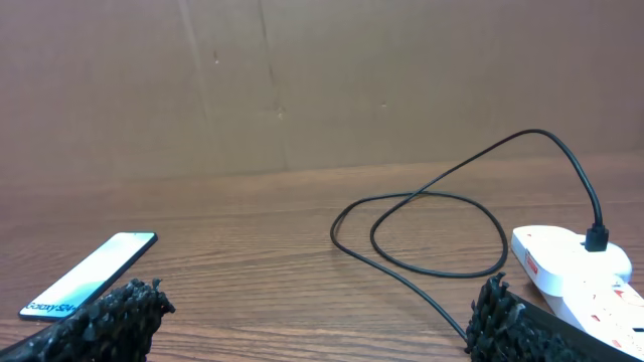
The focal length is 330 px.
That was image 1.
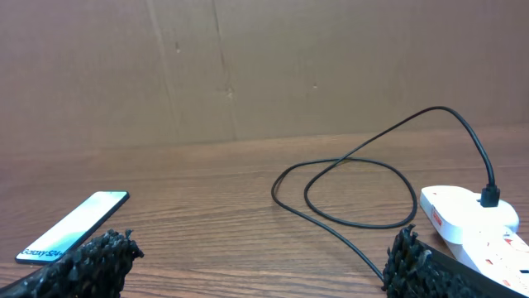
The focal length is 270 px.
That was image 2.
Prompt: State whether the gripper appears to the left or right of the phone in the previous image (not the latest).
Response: Right.

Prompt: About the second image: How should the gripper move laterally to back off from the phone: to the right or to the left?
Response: Right.

